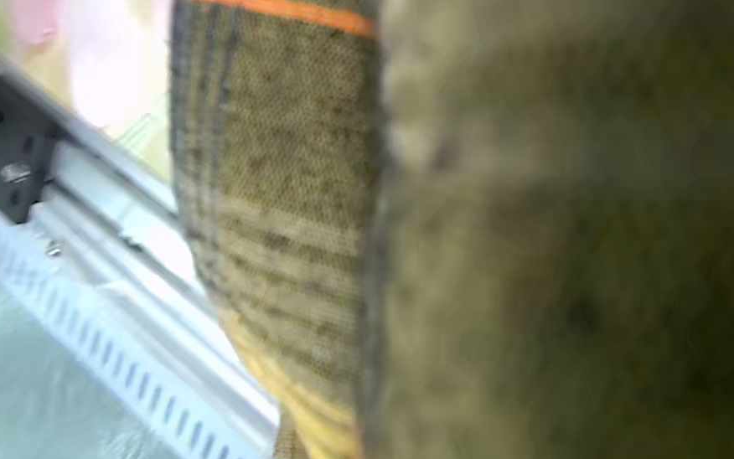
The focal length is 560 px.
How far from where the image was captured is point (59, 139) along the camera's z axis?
0.385m

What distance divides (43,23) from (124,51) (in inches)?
2.89

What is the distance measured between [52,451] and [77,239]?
13.7 centimetres

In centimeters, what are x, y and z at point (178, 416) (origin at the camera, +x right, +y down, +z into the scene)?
(-10.2, 9.7, 36.1)

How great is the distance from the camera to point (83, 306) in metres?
0.393

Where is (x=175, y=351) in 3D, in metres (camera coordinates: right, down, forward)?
(-0.104, 0.062, 0.355)

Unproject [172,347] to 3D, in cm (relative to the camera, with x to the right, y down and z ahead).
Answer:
(-10.6, 6.0, 35.5)

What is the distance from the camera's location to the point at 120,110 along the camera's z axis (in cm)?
35.3

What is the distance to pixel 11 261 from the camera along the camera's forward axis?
42.4 cm

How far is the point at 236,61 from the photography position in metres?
0.077

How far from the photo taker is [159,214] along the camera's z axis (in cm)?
34.8

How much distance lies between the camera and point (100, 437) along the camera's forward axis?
400 millimetres

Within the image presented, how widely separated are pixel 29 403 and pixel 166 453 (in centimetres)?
12.4

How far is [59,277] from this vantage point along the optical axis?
401 mm

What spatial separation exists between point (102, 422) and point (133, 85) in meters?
0.196

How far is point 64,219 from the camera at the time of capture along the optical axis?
1.283 feet
